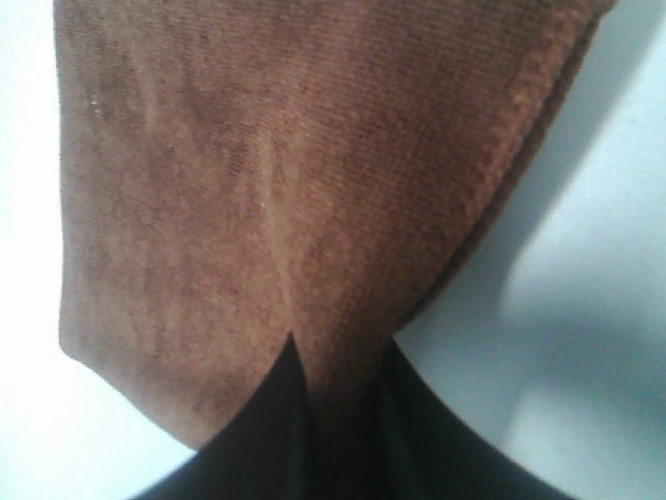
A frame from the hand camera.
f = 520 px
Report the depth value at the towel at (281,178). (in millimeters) It's 120 mm away.
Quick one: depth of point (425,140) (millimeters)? It's 96 mm away.
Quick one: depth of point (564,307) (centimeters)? 10 cm.
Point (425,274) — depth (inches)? I'd say 4 in.
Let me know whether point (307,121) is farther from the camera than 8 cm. Yes.
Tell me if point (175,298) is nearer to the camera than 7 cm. No.
